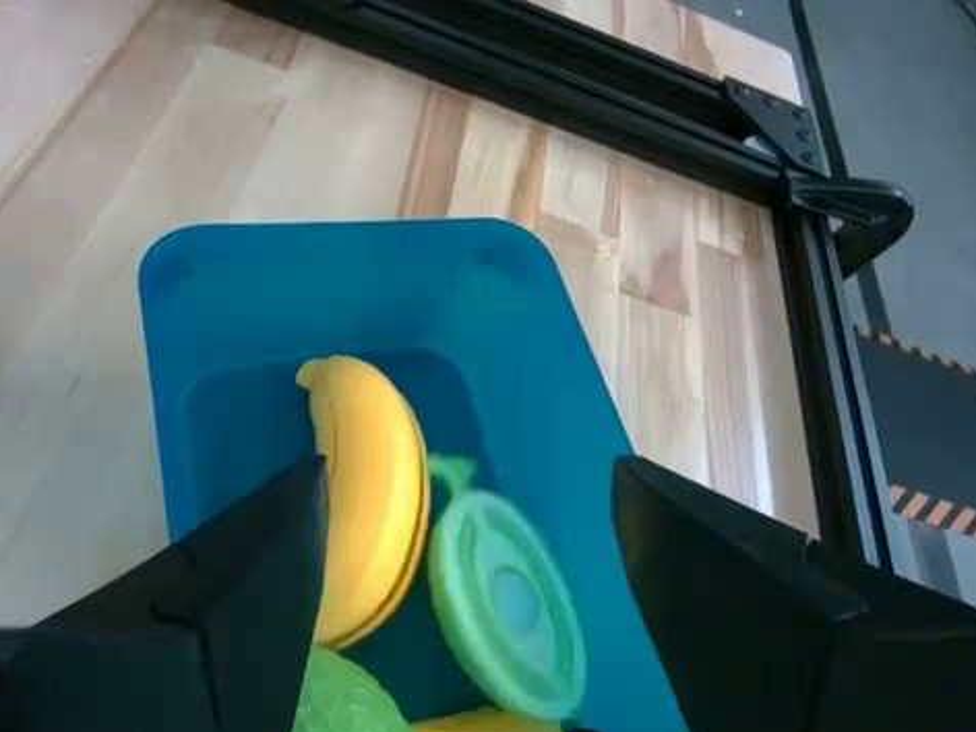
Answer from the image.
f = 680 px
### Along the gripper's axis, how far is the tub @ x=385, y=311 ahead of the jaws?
142 millimeters.

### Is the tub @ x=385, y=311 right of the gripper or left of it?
Left.

